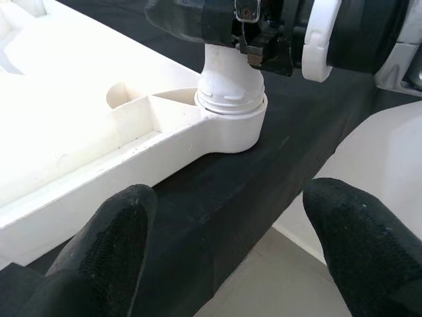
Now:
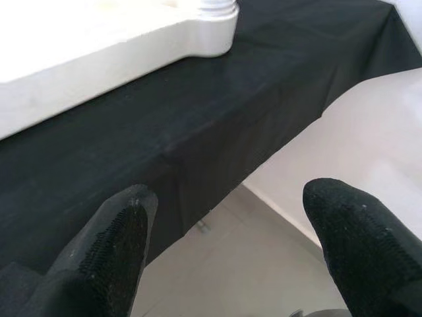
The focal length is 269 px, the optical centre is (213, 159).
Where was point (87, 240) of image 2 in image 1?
on the gripper
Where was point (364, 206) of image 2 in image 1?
on the gripper
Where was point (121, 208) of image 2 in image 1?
on the gripper
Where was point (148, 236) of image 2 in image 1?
on the gripper
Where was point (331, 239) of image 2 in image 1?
on the gripper
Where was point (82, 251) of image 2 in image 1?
on the gripper
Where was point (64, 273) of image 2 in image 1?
on the gripper
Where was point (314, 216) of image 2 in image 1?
on the gripper
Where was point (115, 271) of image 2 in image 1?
on the gripper
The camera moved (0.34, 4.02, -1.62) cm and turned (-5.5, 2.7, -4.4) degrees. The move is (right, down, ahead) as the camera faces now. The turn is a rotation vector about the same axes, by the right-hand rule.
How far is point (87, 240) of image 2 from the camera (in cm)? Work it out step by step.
Same point in image 1: it moves with the camera, so can't triangulate
Depth by eye ≈ 6.5 cm
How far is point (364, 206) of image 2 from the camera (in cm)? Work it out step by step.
Same point in image 1: it moves with the camera, so can't triangulate
Depth by eye ≈ 7.3 cm
